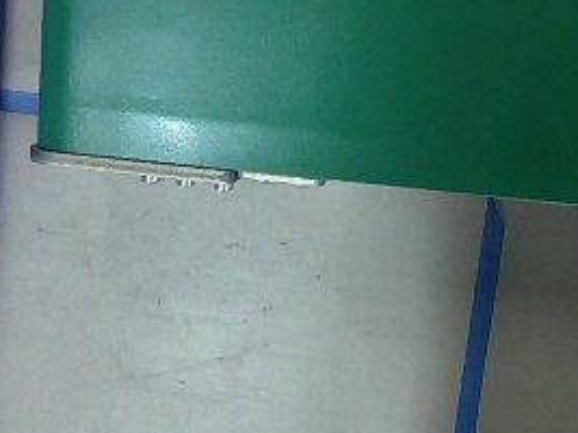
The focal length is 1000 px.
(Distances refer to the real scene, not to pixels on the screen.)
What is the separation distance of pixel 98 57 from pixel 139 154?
4.0cm

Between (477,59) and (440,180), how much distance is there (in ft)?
0.159

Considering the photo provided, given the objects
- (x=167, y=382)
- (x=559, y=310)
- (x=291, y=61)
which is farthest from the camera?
(x=167, y=382)

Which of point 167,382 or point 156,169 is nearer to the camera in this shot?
point 156,169

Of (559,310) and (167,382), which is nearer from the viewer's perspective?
(559,310)

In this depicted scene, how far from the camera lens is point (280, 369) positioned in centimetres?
48.1

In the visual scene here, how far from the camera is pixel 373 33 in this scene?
0.379m

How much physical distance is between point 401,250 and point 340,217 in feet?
0.104

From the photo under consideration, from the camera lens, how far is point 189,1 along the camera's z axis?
15.18 inches

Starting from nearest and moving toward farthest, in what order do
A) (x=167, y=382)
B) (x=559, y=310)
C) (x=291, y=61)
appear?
(x=291, y=61), (x=559, y=310), (x=167, y=382)

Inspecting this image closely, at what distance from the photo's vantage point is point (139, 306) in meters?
0.484

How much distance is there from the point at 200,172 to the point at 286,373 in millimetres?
129

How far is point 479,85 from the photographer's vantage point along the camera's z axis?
0.376 m

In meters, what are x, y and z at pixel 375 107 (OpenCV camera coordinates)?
(0.033, -0.042, 0.383)

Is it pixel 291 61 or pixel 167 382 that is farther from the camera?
pixel 167 382

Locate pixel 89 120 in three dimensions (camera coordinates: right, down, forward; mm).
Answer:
(-75, -37, 398)

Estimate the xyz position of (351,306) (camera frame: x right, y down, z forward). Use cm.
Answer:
(2.9, 4.2, 47.1)

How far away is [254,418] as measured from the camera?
488 mm

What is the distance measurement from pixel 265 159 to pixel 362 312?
11.3 centimetres

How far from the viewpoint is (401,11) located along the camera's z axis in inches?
14.79

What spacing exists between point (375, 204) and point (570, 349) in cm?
11.5

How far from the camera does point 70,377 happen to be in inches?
19.51

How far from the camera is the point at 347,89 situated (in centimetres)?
38.3
